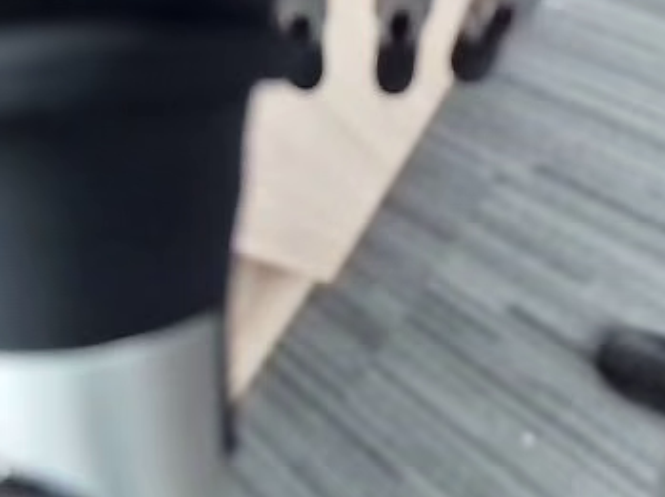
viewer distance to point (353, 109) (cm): 57.1
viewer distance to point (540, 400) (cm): 57.8
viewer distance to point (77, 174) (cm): 5.3
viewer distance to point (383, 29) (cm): 15.9
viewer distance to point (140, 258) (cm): 5.9
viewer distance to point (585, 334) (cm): 57.2
